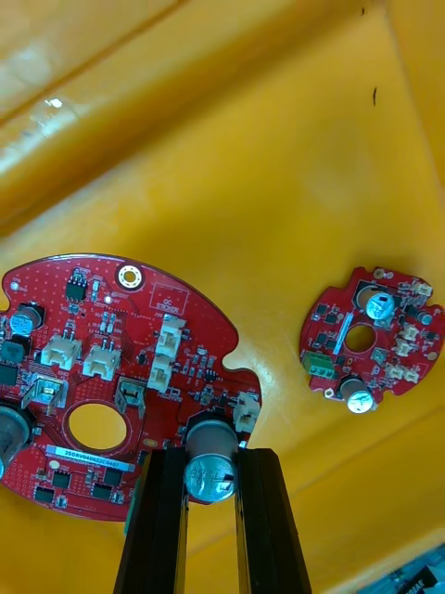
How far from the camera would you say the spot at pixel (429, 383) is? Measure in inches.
10.1
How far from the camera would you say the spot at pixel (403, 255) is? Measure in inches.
8.6
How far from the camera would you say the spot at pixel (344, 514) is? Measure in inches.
9.9
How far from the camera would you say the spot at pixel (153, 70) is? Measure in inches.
4.4
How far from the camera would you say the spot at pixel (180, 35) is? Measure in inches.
4.3
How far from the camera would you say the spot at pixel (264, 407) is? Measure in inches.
9.6
